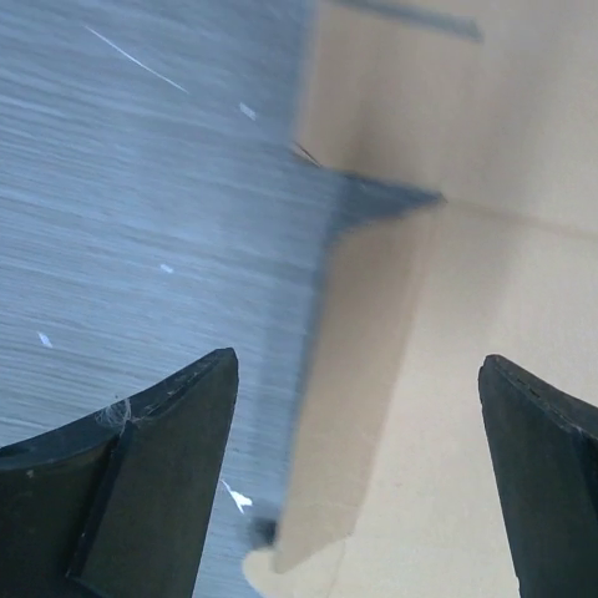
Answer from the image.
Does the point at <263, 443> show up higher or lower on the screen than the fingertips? lower
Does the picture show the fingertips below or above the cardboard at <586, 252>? below
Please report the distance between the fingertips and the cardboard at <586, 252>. 0.113 meters
